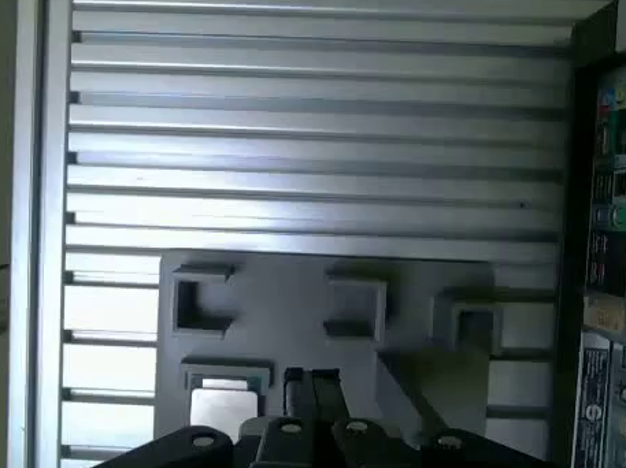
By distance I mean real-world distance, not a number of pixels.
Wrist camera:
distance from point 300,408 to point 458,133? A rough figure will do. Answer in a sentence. Point 458,133 lies at a distance from point 300,408 of about 26 centimetres.
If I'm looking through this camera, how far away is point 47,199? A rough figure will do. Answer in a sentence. From where the picture was taken, point 47,199 is about 35 centimetres away.
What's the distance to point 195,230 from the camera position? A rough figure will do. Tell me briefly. Measured from the camera, point 195,230 is 35 centimetres away.
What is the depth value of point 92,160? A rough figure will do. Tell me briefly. Point 92,160 lies at roughly 35 centimetres from the camera.
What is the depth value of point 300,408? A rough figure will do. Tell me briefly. Measured from the camera, point 300,408 is 14 centimetres away.
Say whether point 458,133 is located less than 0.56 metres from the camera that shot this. Yes.
